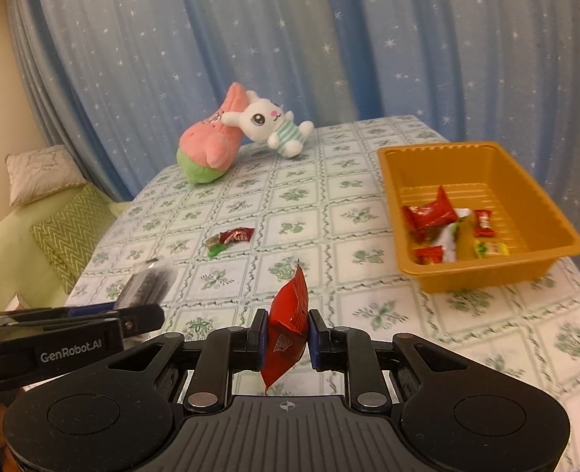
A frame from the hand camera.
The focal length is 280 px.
**Question:** Work out which of point (246, 210) and point (456, 113) is closer to the camera.
**Answer:** point (246, 210)

**Question:** How far back from point (301, 6) is point (171, 106) along the optical axis in inches?
**Answer:** 14.2

**Question:** checking depth order, point (254, 95) or point (489, 331) nearer the camera?
**Answer:** point (489, 331)

**Question:** Estimate the camera's range to point (243, 198). In inches, please.
**Answer:** 20.9

